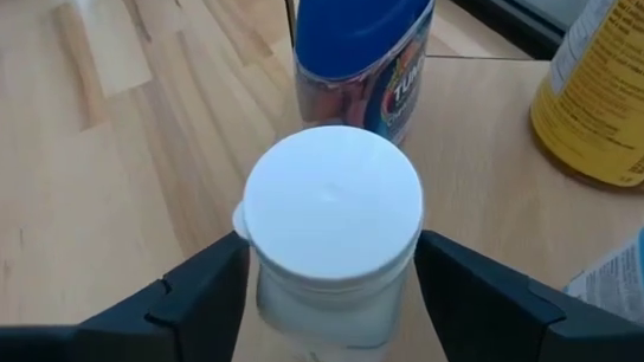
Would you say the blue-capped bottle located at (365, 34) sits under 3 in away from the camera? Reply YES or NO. NO
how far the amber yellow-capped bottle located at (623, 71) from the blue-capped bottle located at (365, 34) around 3.5 in
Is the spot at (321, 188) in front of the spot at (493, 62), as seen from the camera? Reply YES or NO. YES
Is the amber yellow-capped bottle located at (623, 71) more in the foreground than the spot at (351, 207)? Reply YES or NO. NO
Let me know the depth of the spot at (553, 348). around 2.4 in
